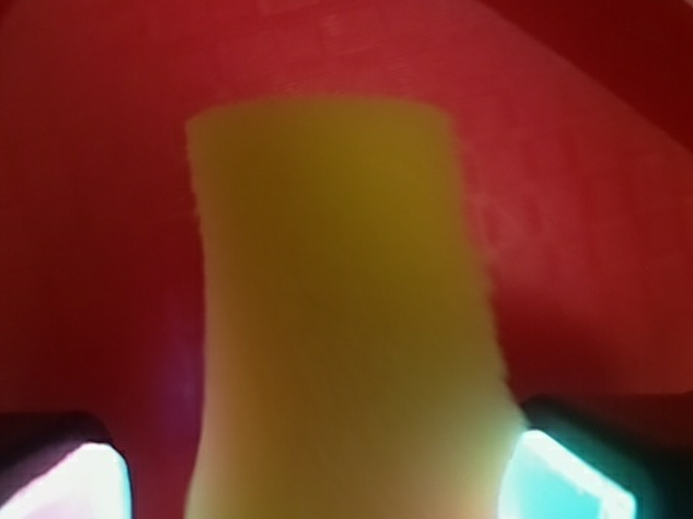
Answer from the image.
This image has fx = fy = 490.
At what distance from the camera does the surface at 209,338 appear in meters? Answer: ~0.075 m
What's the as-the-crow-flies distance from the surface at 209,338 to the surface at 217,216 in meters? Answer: ~0.019 m
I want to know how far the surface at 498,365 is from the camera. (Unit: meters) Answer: ~0.080 m
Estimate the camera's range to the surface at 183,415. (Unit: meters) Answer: ~0.076 m
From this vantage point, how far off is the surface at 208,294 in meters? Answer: ~0.074 m
